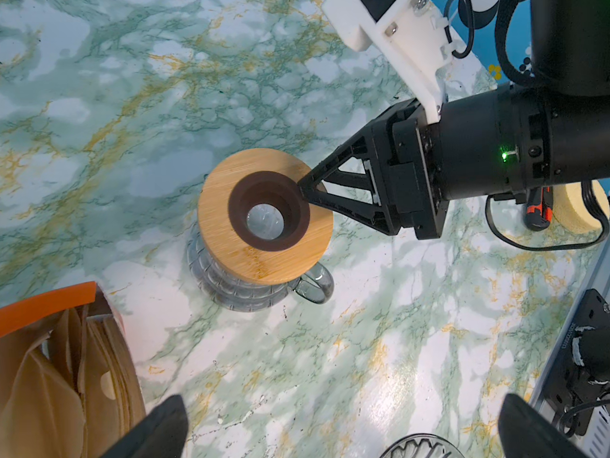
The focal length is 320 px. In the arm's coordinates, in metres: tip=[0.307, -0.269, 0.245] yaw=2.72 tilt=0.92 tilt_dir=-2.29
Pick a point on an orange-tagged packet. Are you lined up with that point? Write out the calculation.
Orange-tagged packet: pixel (47, 387)
Where the gripper would land, going straight down: (246, 385)
Gap right in the image: about -0.114 m
Gap up in the image: about 0.004 m
Image right, in the arm's axes = (cos(yaw), sin(yaw)) = (cos(2.72), sin(2.72)) = (-0.912, 0.409)
Image up, in the arm's axes = (-sin(yaw), cos(yaw)) = (-0.409, -0.912)
Move = gap right * image right + gap up * image up = -0.114 * (-0.912, 0.409) + 0.004 * (-0.409, -0.912) = (0.102, -0.050) m
Goal = tip + move = (0.307, -0.269) + (0.102, -0.050) = (0.409, -0.319) m
Distance to move = sqrt(0.102^2 + (-0.050)^2) = 0.114 m
Lined up (within 0.02 m)? 0.114 >= 0.02, so no
